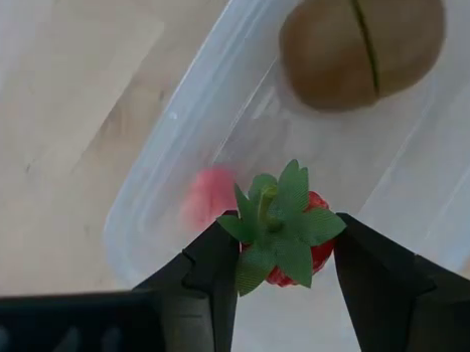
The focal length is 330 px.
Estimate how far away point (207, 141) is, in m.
0.161
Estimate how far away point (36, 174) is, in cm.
15.7
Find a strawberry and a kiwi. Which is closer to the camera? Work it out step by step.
Strawberry: pixel (285, 240), depth ≈ 8.8 cm
Kiwi: pixel (361, 45), depth ≈ 11.5 cm
Compare the depths: 8.8 < 11.5
Closer: strawberry
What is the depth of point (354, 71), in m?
0.119
